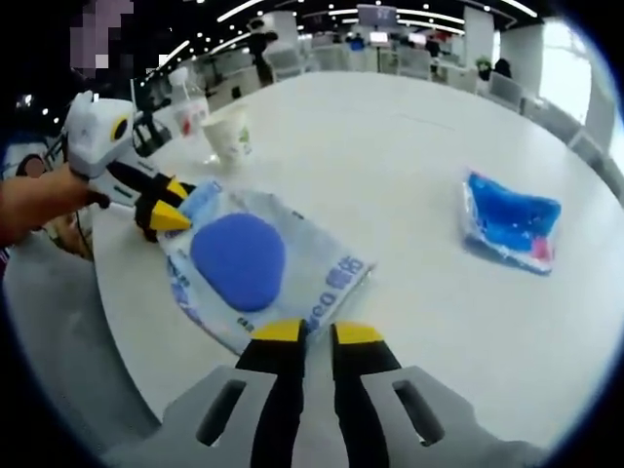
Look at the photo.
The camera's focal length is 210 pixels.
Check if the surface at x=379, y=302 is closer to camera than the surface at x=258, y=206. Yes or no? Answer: Yes.
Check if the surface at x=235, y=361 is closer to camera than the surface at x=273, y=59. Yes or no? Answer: Yes.
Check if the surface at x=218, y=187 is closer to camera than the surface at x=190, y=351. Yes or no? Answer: No.
